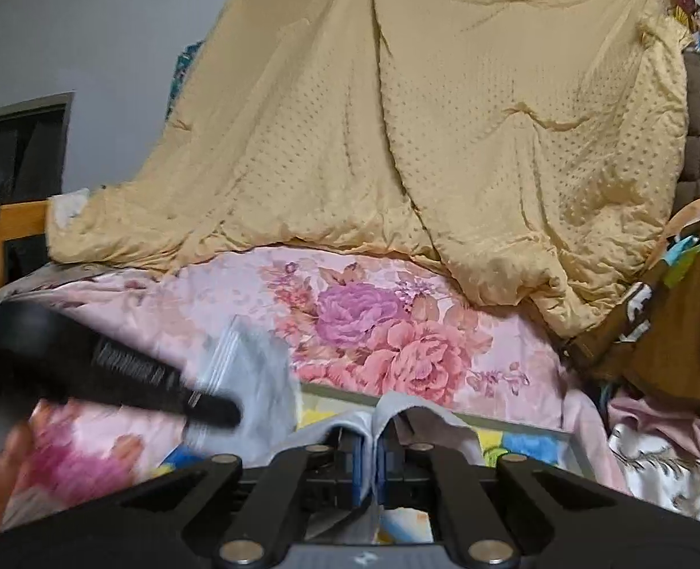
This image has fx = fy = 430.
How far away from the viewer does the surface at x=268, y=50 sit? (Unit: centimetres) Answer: 101.0
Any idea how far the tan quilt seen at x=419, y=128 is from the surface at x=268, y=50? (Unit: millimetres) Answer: 502
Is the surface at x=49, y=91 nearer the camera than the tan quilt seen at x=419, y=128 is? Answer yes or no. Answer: no
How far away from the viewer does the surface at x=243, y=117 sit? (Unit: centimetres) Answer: 95.6
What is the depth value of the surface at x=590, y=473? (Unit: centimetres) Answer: 33.3
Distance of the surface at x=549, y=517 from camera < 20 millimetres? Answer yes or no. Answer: no
